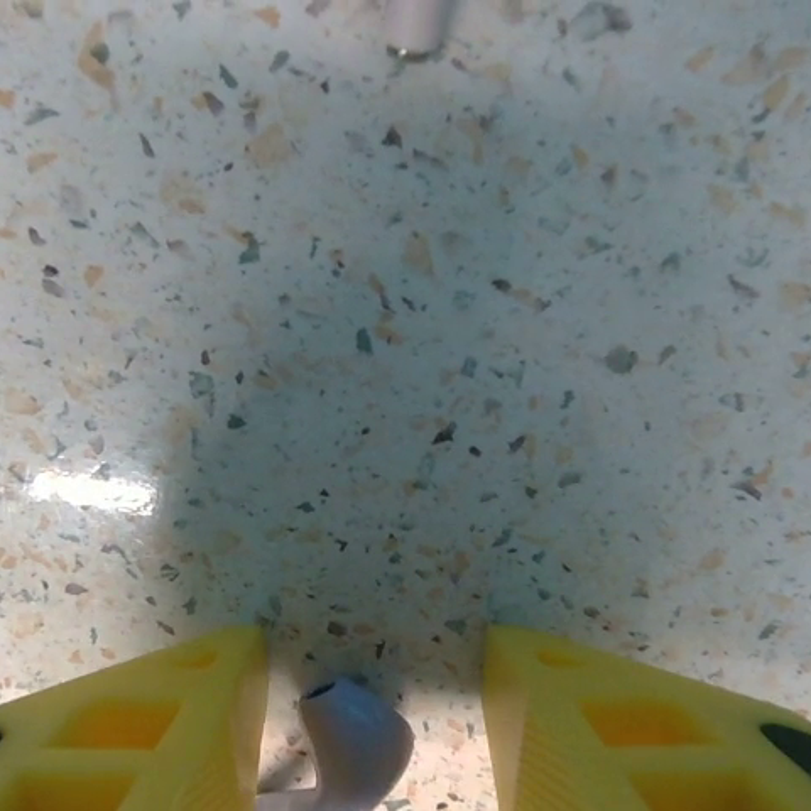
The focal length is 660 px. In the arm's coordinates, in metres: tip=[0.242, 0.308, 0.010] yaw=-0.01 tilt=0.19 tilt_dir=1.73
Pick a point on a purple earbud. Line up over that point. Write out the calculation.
Purple earbud: at (359, 735)
Where the gripper would land: (373, 658)
Gap right in the image ≈ -0.002 m
Gap up in the image ≈ -0.007 m
Image right, in the arm's axes = (cos(yaw), sin(yaw)) = (cos(-0.01), sin(-0.01)) = (1.000, -0.010)
Image up, in the arm's axes = (-sin(yaw), cos(yaw)) = (0.010, 1.000)
Move = gap right × image right + gap up × image up = -0.002 × (1.000, -0.010) + (-0.007) × (0.010, 1.000) = (-0.002, -0.007) m
New position = tip + move = (0.242, 0.308) + (-0.002, -0.007) = (0.240, 0.301) m
Distance to move = √((-0.002)² + (-0.007)²) = 0.007 m
Already lined up (within 0.02 m)? 0.007 < 0.02, so yes
